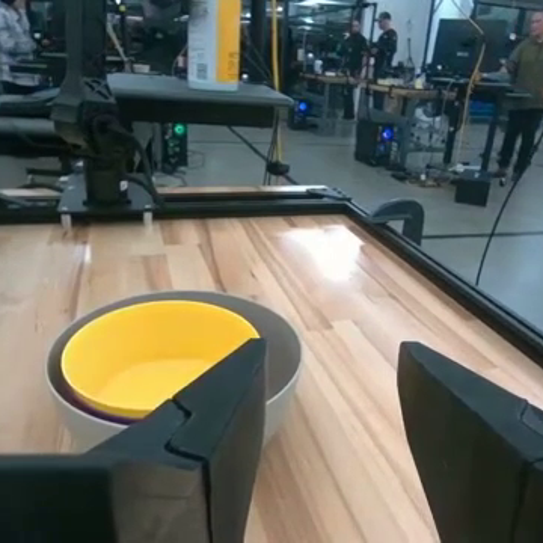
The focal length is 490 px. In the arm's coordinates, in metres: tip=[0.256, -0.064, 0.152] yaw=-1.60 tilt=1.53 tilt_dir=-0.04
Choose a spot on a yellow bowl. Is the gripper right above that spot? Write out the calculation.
Yellow bowl: pixel (157, 350)
Where the gripper would land: below the picture
Error right in the picture ≈ -0.102 m
Error up in the picture ≈ 0.218 m
Picture right, in the arm's axes = (cos(yaw), sin(yaw)) = (cos(-1.60), sin(-1.60)) = (-0.029, -1.000)
Picture up, in the arm's axes = (-sin(yaw), cos(yaw)) = (1.000, -0.029)
Move = error right × picture right + error up × picture up = -0.102 × (-0.029, -1.000) + 0.218 × (1.000, -0.029) = (0.221, 0.096) m
New position = tip + move = (0.256, -0.064) + (0.221, 0.096) = (0.477, 0.032) m
Length of the move = √(0.221² + 0.096²) = 0.241 m
Lined up (within 0.02 m)? 0.241 ≥ 0.02, so no
